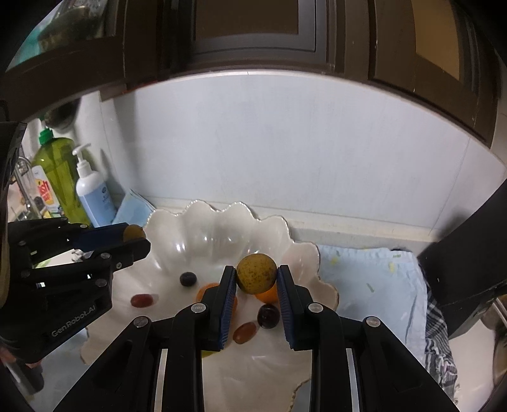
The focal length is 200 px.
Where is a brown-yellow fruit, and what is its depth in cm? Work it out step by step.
Location: (256, 269)
Edges: (256, 253), (257, 294)
Apparent span = √((257 - 256)² + (294 - 253)²) = 41 px
Actual span ≈ 2.5 cm
Depth = focal length × actual span / apparent span = 200 × 2.5 / 41 = 12.2 cm
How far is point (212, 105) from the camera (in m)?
0.203
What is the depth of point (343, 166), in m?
0.227
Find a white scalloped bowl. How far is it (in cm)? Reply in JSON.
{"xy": [256, 375], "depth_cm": 14.7}
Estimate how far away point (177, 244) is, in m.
0.271
